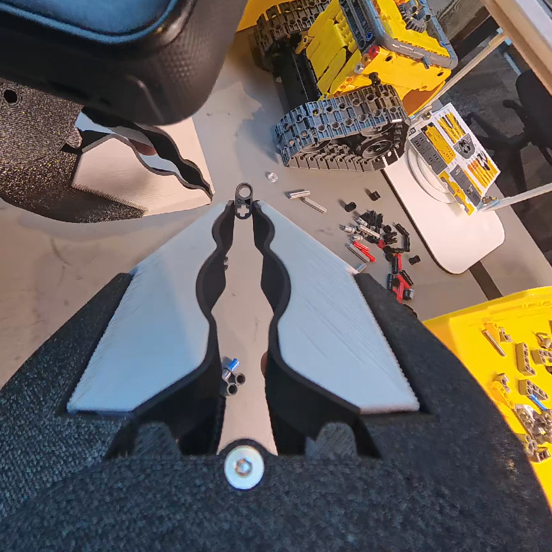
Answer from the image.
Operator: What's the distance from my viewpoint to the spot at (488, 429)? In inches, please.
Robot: 2.6
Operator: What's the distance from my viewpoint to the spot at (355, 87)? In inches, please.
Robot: 11.3
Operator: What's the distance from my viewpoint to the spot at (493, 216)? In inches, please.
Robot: 18.4
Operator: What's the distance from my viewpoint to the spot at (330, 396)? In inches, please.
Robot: 2.7
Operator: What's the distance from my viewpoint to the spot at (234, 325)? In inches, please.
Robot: 9.6
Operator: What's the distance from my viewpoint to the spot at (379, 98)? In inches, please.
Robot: 11.3
